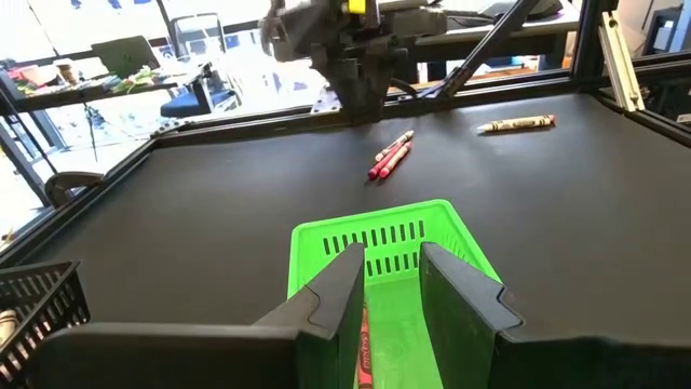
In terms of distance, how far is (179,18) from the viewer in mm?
2702

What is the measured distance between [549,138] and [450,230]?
0.288 meters

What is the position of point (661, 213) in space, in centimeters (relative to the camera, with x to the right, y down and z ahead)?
(26.7, 1.3, 29.6)

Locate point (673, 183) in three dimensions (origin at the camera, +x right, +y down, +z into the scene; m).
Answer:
(0.307, -0.014, 0.328)

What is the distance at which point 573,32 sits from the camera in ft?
2.320

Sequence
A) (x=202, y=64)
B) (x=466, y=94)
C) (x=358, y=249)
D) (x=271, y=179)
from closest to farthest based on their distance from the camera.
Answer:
(x=358, y=249) → (x=271, y=179) → (x=466, y=94) → (x=202, y=64)

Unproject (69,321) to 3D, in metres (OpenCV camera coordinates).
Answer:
(-0.205, 0.091, 0.254)

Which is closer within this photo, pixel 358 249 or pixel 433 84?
pixel 358 249

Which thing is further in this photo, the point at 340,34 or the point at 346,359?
the point at 340,34

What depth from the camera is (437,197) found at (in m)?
0.363

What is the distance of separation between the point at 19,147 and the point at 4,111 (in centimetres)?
67.0

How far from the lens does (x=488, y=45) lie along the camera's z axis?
0.524m

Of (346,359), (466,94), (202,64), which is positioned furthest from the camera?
(202,64)

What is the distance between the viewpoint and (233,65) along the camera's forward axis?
283.5cm

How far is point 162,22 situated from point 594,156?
325.1 cm

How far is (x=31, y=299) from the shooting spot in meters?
0.266

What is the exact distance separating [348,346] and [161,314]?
0.265m

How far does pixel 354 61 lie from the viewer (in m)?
0.370

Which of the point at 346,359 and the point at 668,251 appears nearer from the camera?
the point at 346,359

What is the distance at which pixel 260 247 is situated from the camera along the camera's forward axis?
0.336 m

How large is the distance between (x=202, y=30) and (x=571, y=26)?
9.143 feet

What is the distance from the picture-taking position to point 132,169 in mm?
540

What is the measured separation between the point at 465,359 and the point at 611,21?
0.616 m
